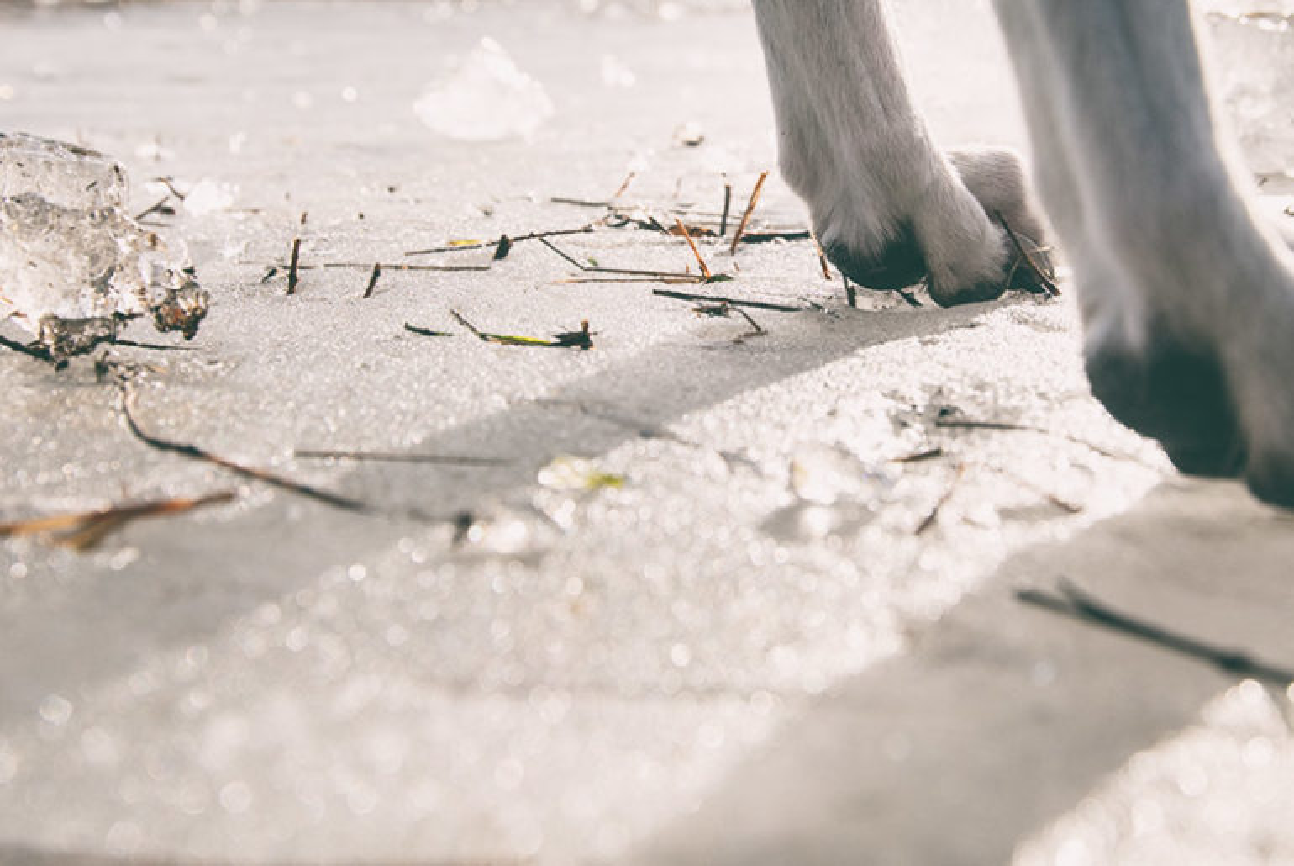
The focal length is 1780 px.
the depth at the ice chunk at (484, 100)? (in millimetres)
861mm.
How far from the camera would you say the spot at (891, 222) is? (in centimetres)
46.6cm.
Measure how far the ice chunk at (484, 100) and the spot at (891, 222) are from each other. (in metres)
0.433m.
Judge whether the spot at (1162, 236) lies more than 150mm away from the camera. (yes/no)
Yes.
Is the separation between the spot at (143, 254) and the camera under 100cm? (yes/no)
Yes.
